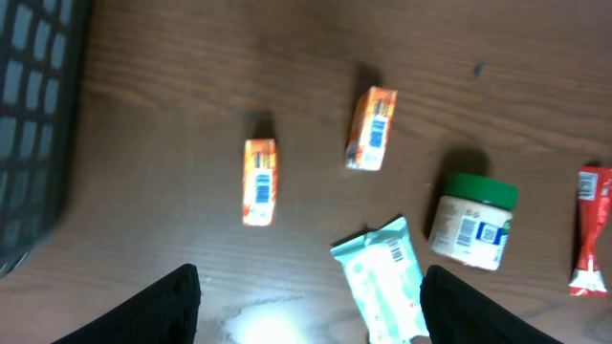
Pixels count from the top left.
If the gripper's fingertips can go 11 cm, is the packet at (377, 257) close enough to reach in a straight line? nope
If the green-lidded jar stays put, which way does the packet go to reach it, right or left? right
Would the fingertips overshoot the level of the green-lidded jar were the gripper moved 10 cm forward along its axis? nope
